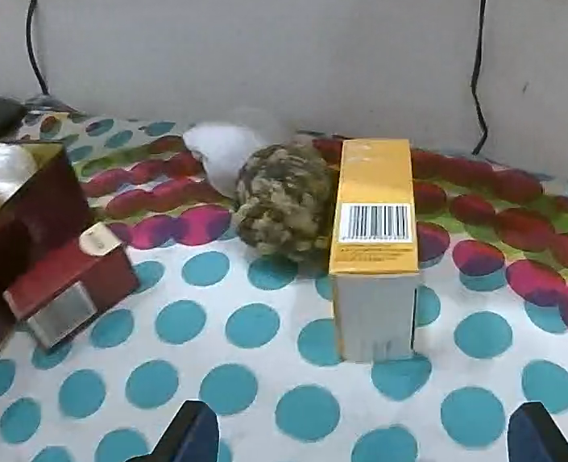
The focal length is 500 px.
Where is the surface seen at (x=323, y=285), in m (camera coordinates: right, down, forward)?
(0.018, 0.025, 0.225)

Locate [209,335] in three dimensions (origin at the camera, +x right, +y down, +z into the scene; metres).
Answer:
(-0.033, 0.045, 0.213)

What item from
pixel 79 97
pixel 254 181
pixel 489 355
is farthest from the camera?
pixel 79 97

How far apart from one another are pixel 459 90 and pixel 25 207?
0.250 metres

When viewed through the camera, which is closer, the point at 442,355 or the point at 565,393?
the point at 565,393

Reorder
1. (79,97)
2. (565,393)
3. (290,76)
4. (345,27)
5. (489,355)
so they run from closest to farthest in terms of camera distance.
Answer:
(565,393), (489,355), (345,27), (290,76), (79,97)

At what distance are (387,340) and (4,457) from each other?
17.5 cm

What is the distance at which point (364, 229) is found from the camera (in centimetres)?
17.4

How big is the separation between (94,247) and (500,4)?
239mm

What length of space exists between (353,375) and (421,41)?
0.188 meters

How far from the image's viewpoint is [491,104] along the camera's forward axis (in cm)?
26.4

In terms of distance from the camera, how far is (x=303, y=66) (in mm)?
308

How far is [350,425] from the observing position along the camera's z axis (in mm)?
168

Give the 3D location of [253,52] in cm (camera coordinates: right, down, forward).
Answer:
(-2.3, -12.0, 31.7)

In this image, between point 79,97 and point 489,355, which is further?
point 79,97

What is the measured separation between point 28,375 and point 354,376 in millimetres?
155

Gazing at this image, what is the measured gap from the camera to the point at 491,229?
0.236m

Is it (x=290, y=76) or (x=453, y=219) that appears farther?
(x=290, y=76)

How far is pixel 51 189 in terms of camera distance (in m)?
0.257

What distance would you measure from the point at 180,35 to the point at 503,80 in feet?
0.728

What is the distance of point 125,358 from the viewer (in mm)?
210

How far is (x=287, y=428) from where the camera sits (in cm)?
17.2

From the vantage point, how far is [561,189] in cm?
25.2
